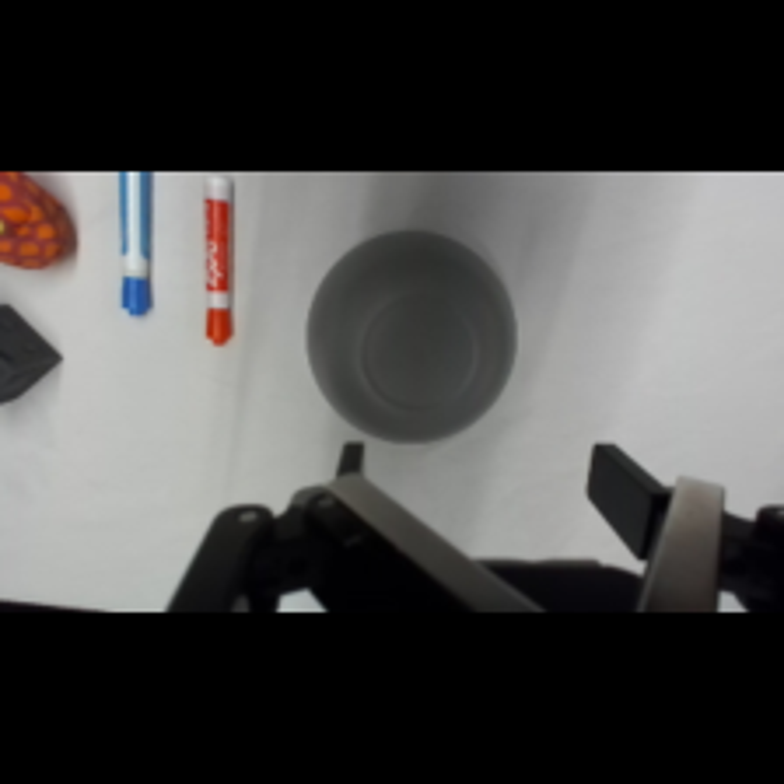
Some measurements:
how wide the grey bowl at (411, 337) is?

16.0 centimetres

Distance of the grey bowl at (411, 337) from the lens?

29.6 centimetres

